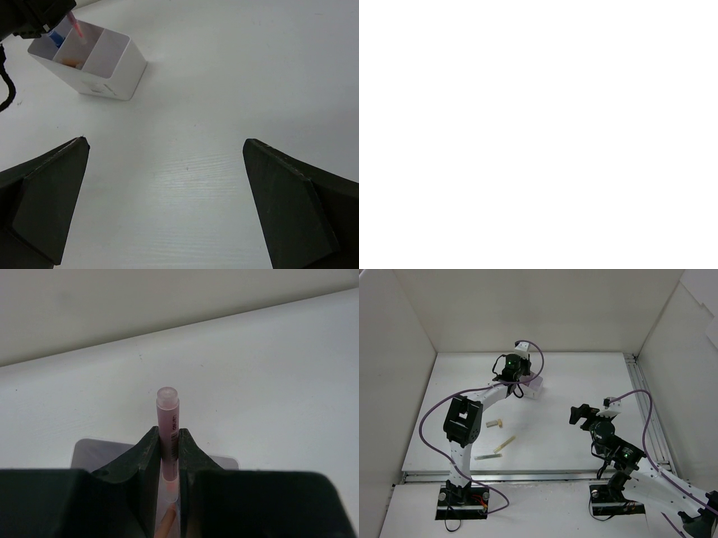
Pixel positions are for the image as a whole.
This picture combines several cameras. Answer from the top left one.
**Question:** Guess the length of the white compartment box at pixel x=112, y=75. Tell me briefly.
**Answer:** around 19.7 cm

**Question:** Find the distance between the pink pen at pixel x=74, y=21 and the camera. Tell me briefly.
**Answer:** Around 46.4 cm.

